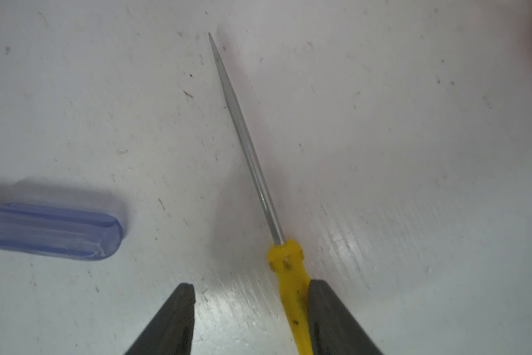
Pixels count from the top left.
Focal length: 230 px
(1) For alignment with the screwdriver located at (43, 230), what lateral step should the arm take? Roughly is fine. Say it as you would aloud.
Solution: Left three inches
